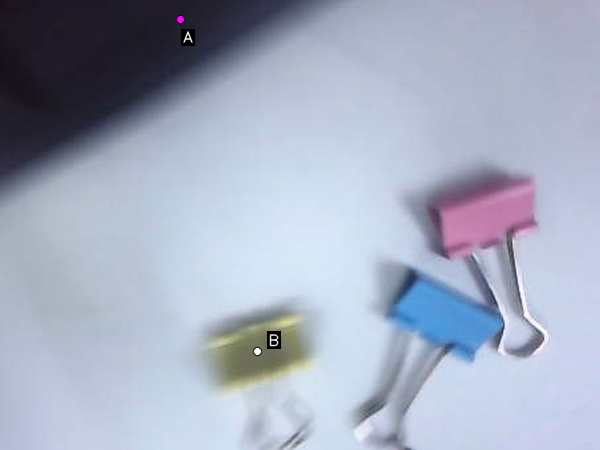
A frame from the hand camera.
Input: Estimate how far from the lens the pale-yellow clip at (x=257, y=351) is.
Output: 16.0 centimeters
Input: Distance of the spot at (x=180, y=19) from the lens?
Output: 13.7 centimeters
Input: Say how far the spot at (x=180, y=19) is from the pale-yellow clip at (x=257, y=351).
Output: 8.5 centimeters
